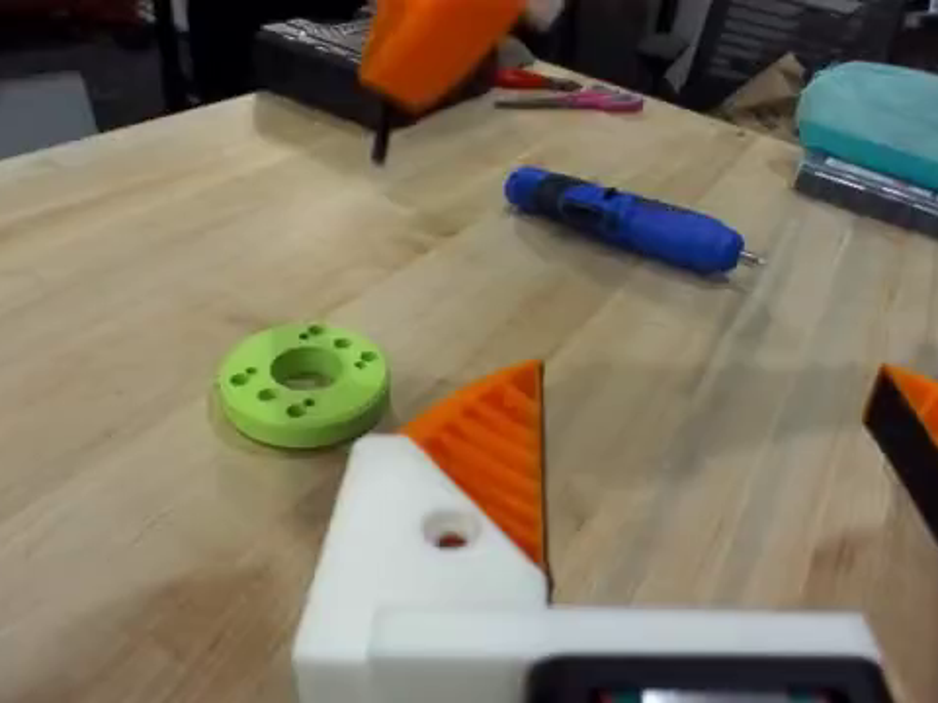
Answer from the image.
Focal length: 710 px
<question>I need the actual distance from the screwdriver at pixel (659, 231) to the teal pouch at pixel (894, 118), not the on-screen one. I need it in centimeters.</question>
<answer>37.1 centimeters</answer>
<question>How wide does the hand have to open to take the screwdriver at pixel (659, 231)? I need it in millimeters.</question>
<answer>43 millimeters</answer>
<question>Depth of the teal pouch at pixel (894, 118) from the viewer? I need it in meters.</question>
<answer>0.758 meters</answer>
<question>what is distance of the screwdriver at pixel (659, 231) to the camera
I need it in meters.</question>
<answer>0.570 meters</answer>
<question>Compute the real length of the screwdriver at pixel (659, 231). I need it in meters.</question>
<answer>0.233 meters</answer>
